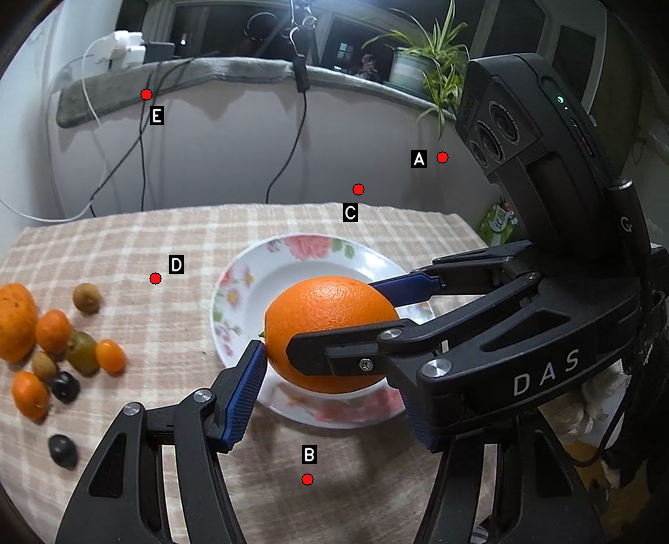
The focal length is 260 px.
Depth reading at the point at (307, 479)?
It's about 0.125 meters away.
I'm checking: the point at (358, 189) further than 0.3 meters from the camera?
yes
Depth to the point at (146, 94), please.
That's 0.245 meters.
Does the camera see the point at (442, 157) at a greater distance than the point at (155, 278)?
yes
